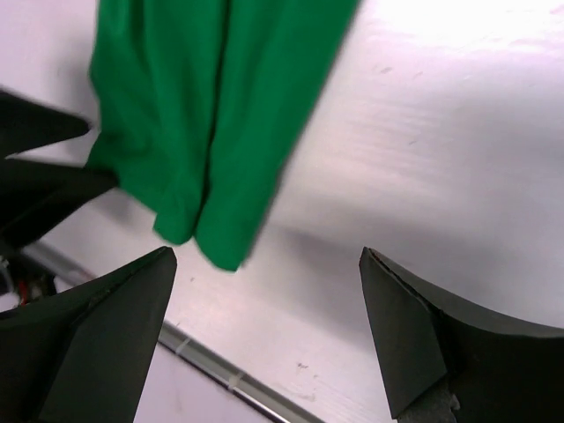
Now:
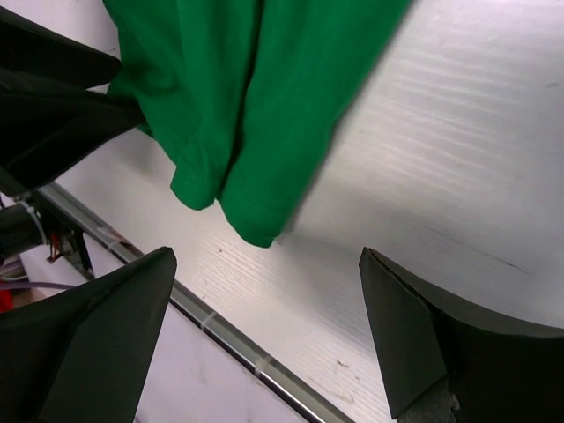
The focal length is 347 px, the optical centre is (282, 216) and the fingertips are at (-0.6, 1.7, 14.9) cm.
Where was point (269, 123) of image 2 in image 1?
[229, 176]
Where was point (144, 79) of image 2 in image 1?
[121, 144]
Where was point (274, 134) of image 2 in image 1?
[234, 184]
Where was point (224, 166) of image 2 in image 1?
[196, 207]
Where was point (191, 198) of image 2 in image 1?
[172, 235]
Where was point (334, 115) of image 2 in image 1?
[276, 165]
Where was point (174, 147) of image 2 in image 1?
[152, 196]
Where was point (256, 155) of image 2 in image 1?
[221, 200]
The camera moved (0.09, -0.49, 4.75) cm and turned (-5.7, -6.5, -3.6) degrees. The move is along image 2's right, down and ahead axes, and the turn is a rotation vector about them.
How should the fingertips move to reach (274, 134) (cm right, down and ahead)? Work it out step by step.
Match in image 1: (234, 184)
Lens distortion: small, but the point shifts too little to triangulate reliably
Depth ~ 15.7 cm
Right of the camera = (x - centre x) * depth / focal length = (274 - 282) * 15.7 / 347 = -0.4 cm
Down from the camera = (y - centre y) * depth / focal length = (134 - 216) * 15.7 / 347 = -3.7 cm
Offset = (right, down, depth) - fingertips = (-0.4, -3.7, 15.7) - (-0.6, 1.7, 14.9) = (0.2, -5.4, 0.8) cm
Between the fingers? no
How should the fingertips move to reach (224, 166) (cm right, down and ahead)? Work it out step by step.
Match in image 1: (196, 207)
Lens distortion: small
With the camera's turn undone = (196, 207) rotated by (5.7, 6.5, 3.6) degrees = (238, 169)
Shift in x = 238 - 224 = 14 px
Pixels from centre = 238 - 282 = -44 px
Depth = (focal length * move right - pixels from centre * move ahead) / shift = (347 * 0.09 - (-44) * 4.75) / 14 = (31.23 - (-209)) / 14 = 240.23 / 14 = 17.2 cm
Right of the camera = (x - centre x) * depth / focal length = (224 - 282) * 17.2 / 347 = -2.9 cm
Down from the camera = (y - centre y) * depth / focal length = (166 - 216) * 17.2 / 347 = -2.5 cm
Offset = (right, down, depth) - fingertips = (-2.9, -2.5, 17.2) - (-0.6, 1.7, 14.9) = (-2.3, -4.2, 2.3) cm
Between the fingers? no
